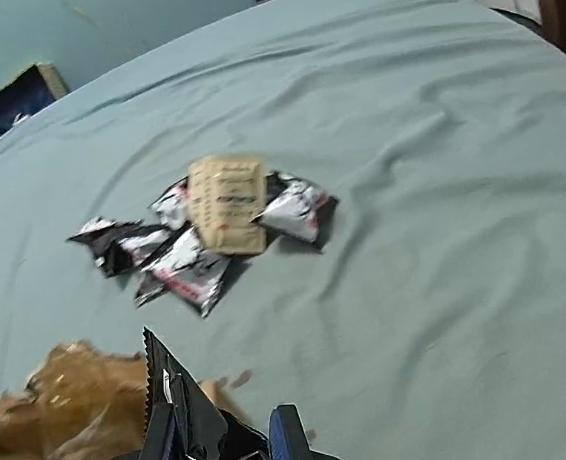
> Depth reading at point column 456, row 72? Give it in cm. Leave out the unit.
46.4
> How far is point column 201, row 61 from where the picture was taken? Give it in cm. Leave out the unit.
75.6
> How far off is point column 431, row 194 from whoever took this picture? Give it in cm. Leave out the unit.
34.3
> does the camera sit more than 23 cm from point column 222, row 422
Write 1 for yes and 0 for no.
0
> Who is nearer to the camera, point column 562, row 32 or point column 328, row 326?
point column 328, row 326
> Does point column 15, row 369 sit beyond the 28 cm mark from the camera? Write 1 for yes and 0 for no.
1
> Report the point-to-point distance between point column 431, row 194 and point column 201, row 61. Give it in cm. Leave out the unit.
55.1
